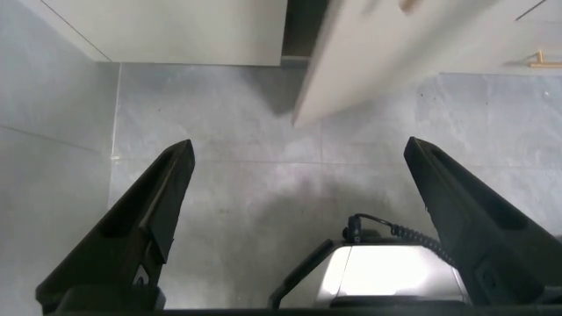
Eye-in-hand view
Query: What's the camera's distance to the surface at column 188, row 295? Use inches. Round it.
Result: 28 in
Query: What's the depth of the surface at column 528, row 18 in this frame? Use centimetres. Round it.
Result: 51 cm
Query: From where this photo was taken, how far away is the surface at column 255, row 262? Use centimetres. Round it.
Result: 74 cm
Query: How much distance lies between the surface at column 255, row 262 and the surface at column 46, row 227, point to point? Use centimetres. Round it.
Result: 45 cm
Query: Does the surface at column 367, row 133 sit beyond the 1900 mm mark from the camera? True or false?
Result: false
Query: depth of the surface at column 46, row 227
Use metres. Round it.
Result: 0.54 m
